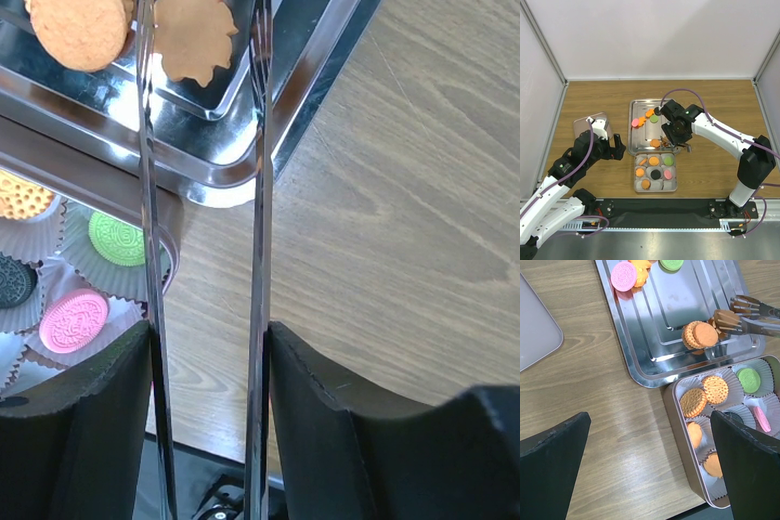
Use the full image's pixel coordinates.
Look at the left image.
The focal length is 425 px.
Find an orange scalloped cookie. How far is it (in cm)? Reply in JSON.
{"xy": [195, 38], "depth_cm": 19.5}
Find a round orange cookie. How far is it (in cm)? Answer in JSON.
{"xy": [81, 27], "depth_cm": 18.7}
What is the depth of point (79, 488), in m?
0.068
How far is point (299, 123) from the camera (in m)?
0.223
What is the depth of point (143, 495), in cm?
39.7
